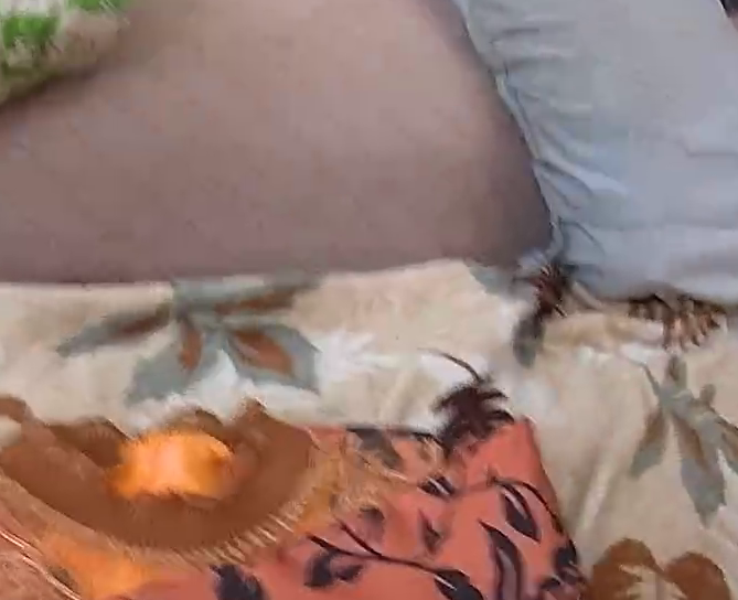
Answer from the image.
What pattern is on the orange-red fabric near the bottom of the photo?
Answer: It has dark leaves on thin, curving stems.
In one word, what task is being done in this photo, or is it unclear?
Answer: Unclear
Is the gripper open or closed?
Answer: Can't tell, no gripper clearly visible
need distance the spot at (107, 442) to the bed blanket at (720, 456)
(in mm) A rough figure will do.
Answer: 374 millimetres
